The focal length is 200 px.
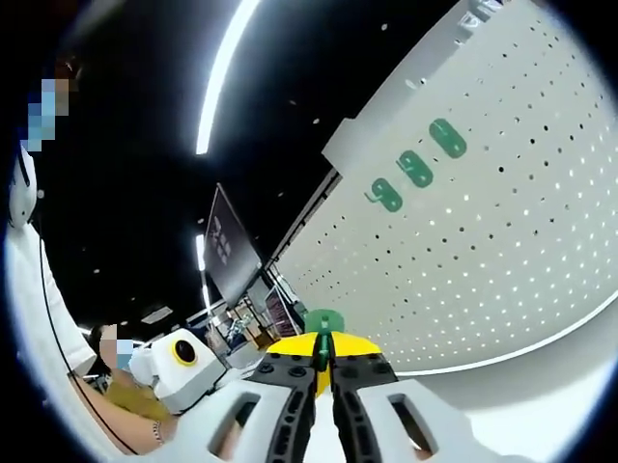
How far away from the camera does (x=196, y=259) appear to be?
340.3cm

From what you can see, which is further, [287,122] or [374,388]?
[287,122]

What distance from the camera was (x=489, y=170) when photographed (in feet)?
0.473

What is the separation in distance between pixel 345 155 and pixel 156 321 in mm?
6180

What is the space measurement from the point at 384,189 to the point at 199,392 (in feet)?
0.962

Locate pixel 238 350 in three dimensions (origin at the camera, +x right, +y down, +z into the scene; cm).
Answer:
(-173.3, 240.2, 359.3)

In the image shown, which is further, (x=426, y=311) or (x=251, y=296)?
(x=251, y=296)

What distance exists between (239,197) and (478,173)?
10.692 feet

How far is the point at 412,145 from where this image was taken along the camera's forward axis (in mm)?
191

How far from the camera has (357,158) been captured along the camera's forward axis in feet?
9.184

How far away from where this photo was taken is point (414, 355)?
297 mm

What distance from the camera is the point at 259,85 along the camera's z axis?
64.71 inches

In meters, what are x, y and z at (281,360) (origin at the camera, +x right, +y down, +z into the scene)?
(-0.017, 0.055, 0.078)

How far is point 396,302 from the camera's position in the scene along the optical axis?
0.288m

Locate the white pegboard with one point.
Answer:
(502, 231)

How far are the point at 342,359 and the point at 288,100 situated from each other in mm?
2574

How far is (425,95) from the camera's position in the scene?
156 mm

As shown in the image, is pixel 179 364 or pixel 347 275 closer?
pixel 179 364
